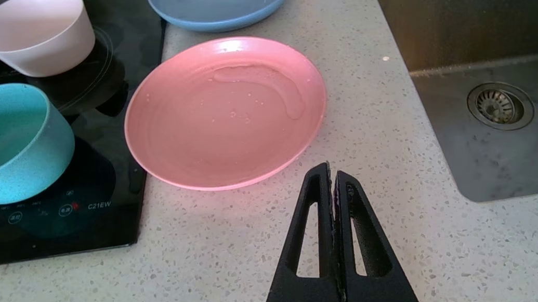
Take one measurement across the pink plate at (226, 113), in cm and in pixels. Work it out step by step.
Physical size ≈ 19.8 cm
Opposite edges: (125, 134), (326, 94)
Size in the image = sqrt((326 - 125)^2 + (134 - 94)^2) = 205 px
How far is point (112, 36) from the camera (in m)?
0.458
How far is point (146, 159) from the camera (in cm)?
31.8
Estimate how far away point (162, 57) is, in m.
0.430
